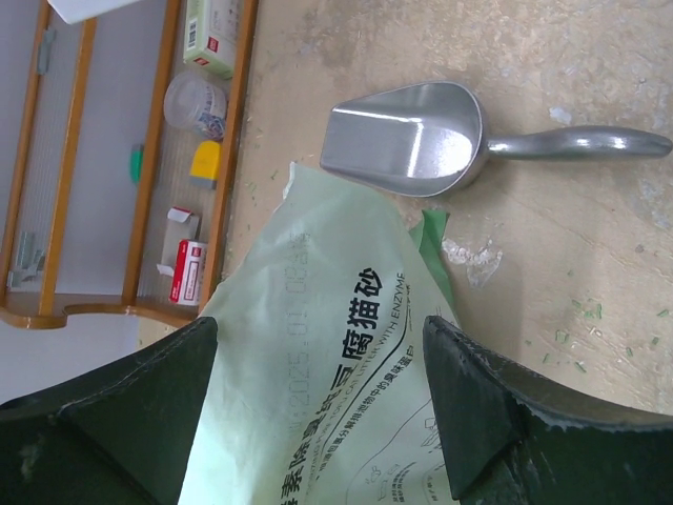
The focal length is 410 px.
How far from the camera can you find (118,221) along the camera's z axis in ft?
1.791

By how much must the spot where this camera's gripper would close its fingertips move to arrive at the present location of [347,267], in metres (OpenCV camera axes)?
(0.010, -0.021, 0.001)

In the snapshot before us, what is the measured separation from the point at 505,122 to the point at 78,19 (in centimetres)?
25.5

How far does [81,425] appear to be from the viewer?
0.069 meters

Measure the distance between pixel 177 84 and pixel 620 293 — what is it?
45.1cm

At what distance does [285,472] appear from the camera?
140mm

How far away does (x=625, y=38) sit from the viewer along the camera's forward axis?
0.249 meters

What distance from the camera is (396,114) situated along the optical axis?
32.3 cm

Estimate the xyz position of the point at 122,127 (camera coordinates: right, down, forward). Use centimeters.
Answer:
(-29.0, -17.0, 53.7)

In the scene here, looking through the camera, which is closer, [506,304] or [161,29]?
[506,304]

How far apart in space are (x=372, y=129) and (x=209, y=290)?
23.8 centimetres

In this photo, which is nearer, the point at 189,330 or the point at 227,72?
the point at 189,330

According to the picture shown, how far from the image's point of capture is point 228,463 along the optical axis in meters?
0.136

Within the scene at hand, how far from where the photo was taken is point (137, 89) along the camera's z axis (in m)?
0.543

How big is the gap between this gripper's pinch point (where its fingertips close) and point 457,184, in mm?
167

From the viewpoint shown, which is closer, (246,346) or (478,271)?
(246,346)

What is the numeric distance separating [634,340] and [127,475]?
26.3 centimetres

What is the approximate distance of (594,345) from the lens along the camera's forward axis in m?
0.247

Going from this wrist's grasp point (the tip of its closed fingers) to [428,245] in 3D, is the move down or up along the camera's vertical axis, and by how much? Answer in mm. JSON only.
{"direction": "up", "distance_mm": 33}

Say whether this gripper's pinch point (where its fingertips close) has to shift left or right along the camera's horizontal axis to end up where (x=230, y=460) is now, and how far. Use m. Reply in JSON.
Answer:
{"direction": "left", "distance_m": 0.029}

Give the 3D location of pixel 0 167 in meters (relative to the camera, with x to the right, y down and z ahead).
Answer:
(-0.364, -0.094, 0.432)

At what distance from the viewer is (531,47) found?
0.281m

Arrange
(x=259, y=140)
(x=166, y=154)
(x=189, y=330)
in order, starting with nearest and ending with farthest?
1. (x=189, y=330)
2. (x=259, y=140)
3. (x=166, y=154)

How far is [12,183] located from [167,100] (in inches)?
7.40

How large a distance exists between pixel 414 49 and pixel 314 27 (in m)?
0.124

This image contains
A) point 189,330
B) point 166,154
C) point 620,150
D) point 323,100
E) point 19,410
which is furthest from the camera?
point 166,154

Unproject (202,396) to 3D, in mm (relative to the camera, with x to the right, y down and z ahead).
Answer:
(-45, 45, 131)
